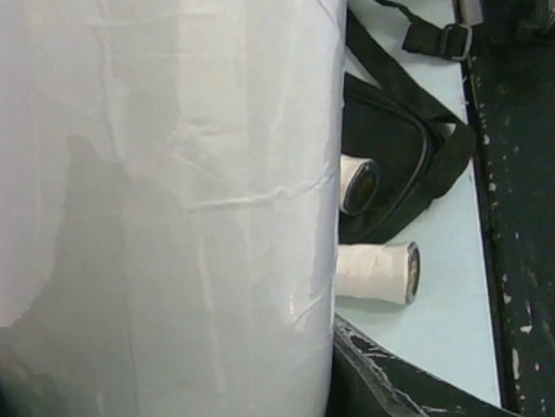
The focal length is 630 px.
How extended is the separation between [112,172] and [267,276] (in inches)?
0.99

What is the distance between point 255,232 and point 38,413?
0.138 ft

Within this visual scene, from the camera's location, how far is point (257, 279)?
8.4cm

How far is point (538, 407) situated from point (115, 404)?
24.4cm

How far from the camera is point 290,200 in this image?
0.279 ft

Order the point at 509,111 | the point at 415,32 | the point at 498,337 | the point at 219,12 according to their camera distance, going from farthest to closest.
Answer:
the point at 415,32
the point at 509,111
the point at 498,337
the point at 219,12

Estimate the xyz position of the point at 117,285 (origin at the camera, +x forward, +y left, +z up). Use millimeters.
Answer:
(77, 20, -10)

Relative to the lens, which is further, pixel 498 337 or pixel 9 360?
pixel 498 337

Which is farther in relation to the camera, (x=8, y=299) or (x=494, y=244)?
(x=494, y=244)

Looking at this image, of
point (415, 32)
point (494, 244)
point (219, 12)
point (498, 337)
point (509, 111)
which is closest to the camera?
point (219, 12)

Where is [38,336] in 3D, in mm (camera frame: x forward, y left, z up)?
(82, 33, -18)

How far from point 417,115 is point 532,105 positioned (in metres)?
0.061

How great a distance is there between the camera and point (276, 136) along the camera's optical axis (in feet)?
0.265

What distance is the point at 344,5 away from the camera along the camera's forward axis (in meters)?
0.090

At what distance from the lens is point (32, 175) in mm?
75

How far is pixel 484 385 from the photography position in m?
0.294

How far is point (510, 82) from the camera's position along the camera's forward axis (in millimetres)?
391

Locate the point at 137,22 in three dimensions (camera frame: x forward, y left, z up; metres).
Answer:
(0.070, 0.016, 0.021)

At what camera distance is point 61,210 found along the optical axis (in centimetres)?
7.6

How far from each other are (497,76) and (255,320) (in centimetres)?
35.2

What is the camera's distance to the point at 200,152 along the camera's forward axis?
0.248 ft

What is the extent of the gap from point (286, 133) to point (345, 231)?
0.273 meters
